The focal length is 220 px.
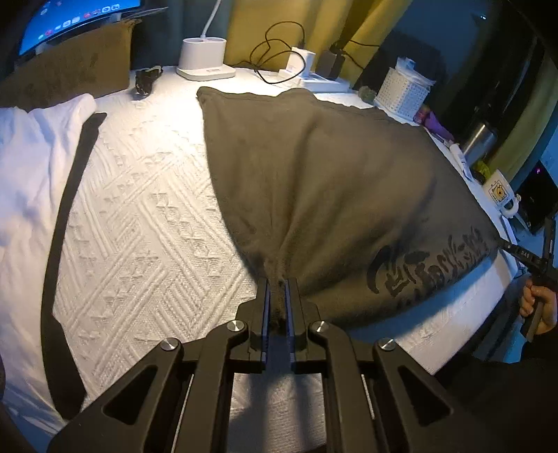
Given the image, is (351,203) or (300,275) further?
(351,203)

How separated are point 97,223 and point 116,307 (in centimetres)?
7.0

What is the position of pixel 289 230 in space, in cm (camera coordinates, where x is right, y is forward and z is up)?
(0.8, 14.9, 0.0)

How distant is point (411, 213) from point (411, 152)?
187 millimetres

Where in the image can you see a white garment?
[24,167]

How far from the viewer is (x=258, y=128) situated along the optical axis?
0.225 metres

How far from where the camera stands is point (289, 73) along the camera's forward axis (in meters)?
0.339

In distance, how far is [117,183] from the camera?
0.478 ft

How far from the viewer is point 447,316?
0.158 meters

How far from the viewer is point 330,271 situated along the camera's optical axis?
0.135 meters

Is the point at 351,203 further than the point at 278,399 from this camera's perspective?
Yes

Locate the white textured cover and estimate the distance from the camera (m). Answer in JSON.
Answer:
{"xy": [139, 216], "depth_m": 0.137}

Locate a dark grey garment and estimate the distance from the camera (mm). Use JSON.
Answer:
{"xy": [314, 174], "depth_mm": 181}

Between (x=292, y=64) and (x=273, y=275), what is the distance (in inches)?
16.31

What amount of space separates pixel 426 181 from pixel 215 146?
26.3cm

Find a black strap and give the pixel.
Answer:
(66,208)

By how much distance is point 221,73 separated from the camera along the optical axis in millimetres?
306

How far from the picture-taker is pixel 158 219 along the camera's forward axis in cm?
14.1

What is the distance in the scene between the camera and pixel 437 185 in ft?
0.892

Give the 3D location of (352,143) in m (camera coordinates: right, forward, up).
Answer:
(0.090, 0.235, 0.106)

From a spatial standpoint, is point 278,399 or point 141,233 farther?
point 141,233
